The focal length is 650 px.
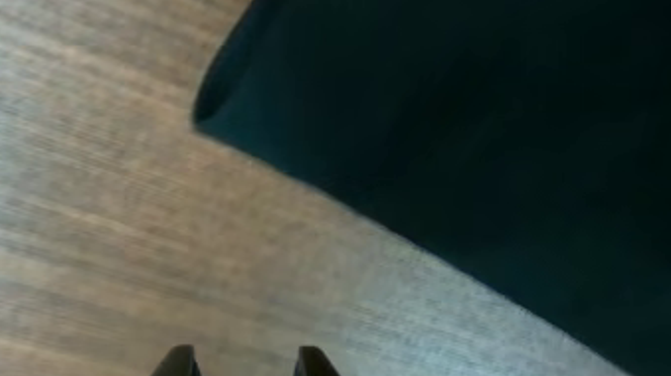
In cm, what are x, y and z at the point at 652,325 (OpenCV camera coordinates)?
(7.0, 3.1, 15.6)

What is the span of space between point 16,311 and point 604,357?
0.448ft

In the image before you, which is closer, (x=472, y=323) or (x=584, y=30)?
(x=584, y=30)

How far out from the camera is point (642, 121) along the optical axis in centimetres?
12.5

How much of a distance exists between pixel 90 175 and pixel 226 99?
3.0 centimetres

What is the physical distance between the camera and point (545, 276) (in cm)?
14.5

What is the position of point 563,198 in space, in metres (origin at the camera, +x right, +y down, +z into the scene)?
(0.043, 0.002, 0.131)

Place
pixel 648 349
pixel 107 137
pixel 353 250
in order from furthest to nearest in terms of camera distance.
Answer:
pixel 648 349 → pixel 353 250 → pixel 107 137

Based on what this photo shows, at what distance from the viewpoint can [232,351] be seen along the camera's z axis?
144mm

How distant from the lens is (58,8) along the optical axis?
10.2cm

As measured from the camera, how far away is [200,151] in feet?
0.392

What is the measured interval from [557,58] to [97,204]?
8.8cm

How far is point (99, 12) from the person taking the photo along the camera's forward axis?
103mm

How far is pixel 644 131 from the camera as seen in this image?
0.126 metres

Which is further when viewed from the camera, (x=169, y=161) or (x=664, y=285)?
(x=664, y=285)

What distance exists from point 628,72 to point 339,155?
5.3 centimetres

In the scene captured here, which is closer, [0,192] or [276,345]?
[0,192]

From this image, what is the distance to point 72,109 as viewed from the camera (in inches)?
4.34

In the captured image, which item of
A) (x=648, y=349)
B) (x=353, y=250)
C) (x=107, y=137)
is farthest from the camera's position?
(x=648, y=349)

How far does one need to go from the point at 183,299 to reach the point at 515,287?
0.238 feet

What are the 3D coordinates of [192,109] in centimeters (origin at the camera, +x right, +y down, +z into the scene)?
(-2.6, -1.4, 11.5)

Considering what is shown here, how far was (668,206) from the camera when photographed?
135 millimetres

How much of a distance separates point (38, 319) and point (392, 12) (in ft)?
0.310
